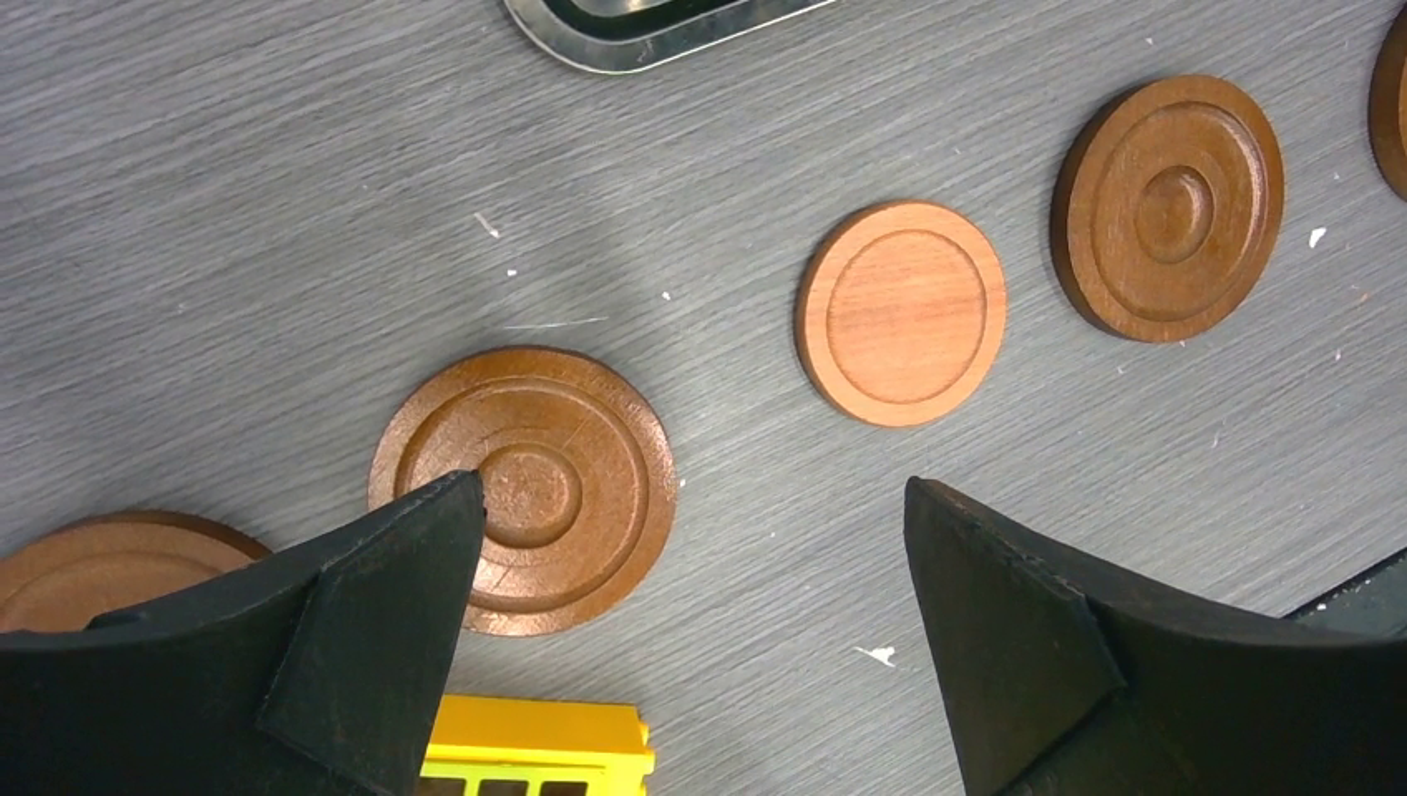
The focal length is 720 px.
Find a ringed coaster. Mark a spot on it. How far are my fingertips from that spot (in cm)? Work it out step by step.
Where the fingertips would meet: at (691, 488), depth ≈ 14.9 cm
Ringed coaster: at (1170, 189), depth ≈ 29.9 cm
Forward = object depth − fingertip depth = 29.9 − 14.9 = 15.0 cm
Right of the fingertips ≈ 20.0 cm
Down from the fingertips ≈ -10.8 cm
Distance = √(forward² + right² + down²) = √(15.0² + 20.0² + (-10.8)²) = 27.2 cm
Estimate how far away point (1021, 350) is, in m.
0.31
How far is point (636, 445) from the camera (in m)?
0.27
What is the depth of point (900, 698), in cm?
33.2
